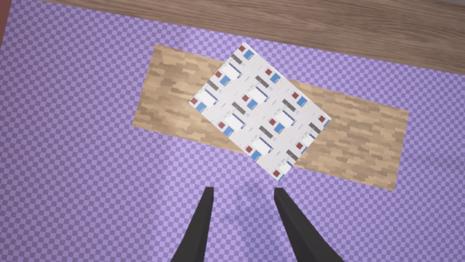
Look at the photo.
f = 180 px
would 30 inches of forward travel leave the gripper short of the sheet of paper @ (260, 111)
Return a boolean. False
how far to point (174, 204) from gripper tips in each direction Measured from the fingertips in the gripper frame, point (174, 204) lies 5.8 inches left, 6.8 inches down and 10.4 inches forward.
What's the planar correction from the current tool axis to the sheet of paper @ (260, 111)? Relative to where the gripper currently aims, the sheet of paper @ (260, 111) lies 2.5 inches right and 1.8 inches up.
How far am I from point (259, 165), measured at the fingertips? Right now, point (259, 165) is 12.2 inches from the gripper tips.
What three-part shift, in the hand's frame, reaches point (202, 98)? Getting the fingertips onto point (202, 98) requires moving 3.2 inches left, 3.1 inches up and 12.6 inches forward.
